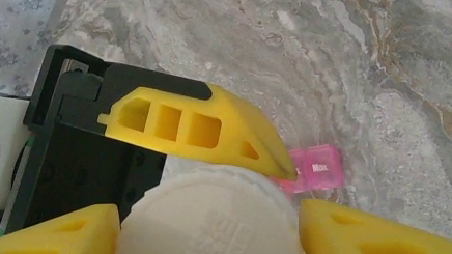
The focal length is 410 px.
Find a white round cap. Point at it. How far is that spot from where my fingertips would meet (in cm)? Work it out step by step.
Where the fingertips would meet: pixel (209, 221), depth ≈ 9.3 cm
White round cap: pixel (208, 244), depth ≈ 8.4 cm
Forward = object depth - fingertip depth = 8.4 - 9.3 = -0.9 cm
Right of the fingertips ≈ 0.0 cm
Down from the fingertips ≈ 0.1 cm
Total distance = √(forward² + right² + down²) = √((-0.9)² + 0.0² + 0.1²) = 0.9 cm
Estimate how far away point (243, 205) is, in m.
0.09
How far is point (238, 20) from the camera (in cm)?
51.1
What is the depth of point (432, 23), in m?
0.38
